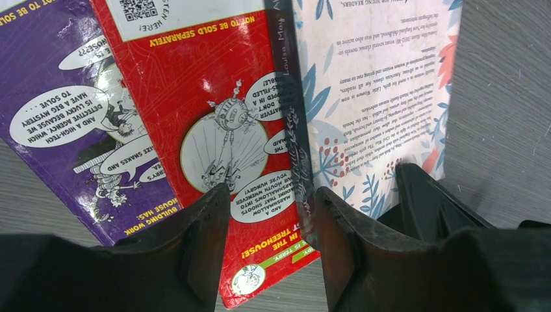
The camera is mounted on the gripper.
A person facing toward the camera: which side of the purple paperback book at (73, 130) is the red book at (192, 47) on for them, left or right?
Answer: left
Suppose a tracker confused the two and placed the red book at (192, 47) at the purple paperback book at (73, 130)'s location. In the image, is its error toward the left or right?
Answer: left
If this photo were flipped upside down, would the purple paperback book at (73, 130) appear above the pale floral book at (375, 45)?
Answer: yes
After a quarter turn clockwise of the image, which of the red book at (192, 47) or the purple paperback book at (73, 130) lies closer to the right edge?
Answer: the red book
